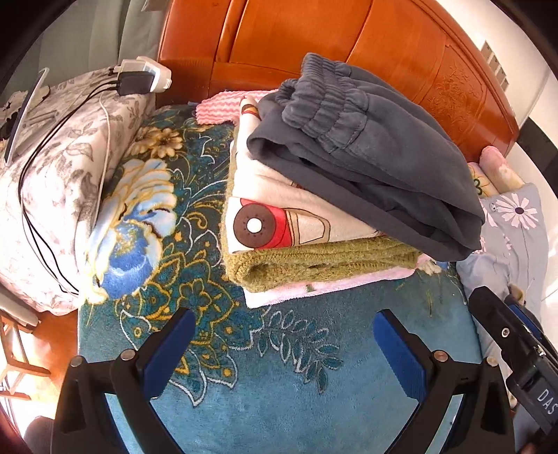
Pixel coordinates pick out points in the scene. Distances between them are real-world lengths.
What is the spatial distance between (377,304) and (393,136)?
0.22 metres

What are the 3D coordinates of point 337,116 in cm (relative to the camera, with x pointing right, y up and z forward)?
(3.3, 7.6, 10.7)

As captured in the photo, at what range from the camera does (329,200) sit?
14.2 centimetres

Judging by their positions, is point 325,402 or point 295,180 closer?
point 295,180

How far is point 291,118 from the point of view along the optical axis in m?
0.11

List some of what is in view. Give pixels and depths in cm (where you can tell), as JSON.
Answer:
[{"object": "olive knit sweater", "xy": [314, 265]}, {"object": "blue floral blanket", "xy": [296, 377], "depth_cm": 18.7}, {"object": "white printed garment", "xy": [279, 206], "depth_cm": 12.4}, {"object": "flowered pillow", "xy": [52, 168]}]

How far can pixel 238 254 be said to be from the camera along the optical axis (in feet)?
0.43

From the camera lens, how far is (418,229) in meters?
0.17

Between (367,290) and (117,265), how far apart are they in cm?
31.2

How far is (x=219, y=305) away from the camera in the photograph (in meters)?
0.20

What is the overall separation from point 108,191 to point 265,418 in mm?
336

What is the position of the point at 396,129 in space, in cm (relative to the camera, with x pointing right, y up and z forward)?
(7.5, 7.7, 11.1)

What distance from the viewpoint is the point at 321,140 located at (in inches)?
4.97

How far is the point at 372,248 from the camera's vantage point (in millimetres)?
173

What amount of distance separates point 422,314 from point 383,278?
10.9cm

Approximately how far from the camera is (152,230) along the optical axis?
0.21m

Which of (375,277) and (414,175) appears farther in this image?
(375,277)

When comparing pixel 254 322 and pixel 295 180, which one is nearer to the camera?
pixel 295 180
